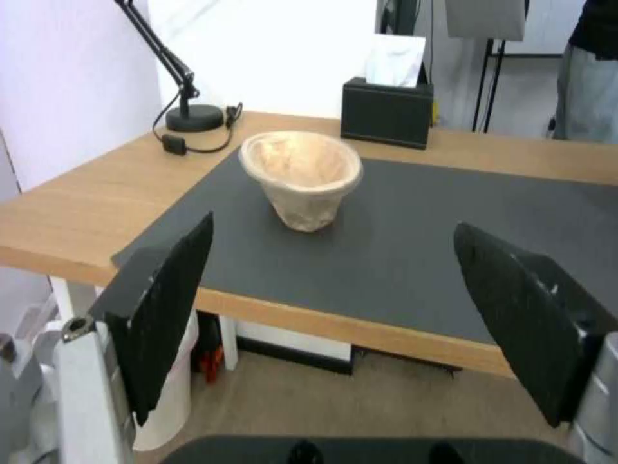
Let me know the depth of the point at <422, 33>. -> It's 106.1 inches away.
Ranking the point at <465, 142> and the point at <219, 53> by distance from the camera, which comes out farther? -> The point at <219, 53> is further.
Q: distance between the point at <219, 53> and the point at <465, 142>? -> Approximately 27.5 inches.
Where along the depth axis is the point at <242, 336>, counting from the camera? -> It's 52.7 inches away.
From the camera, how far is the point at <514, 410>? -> The depth is 46.7 inches.
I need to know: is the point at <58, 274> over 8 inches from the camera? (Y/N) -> Y
